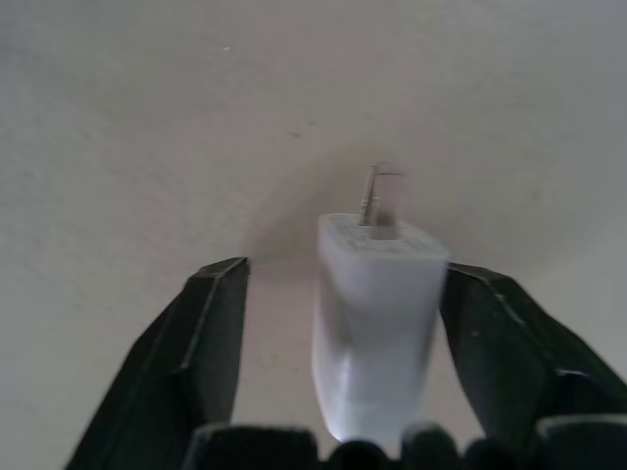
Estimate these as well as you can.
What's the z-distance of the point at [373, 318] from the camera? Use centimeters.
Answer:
Approximately 7.9 centimeters
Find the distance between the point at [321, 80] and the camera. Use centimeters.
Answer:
Approximately 10.0 centimeters
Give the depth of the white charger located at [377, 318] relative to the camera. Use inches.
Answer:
Approximately 3.1 inches
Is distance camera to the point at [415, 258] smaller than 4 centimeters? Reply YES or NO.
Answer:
NO
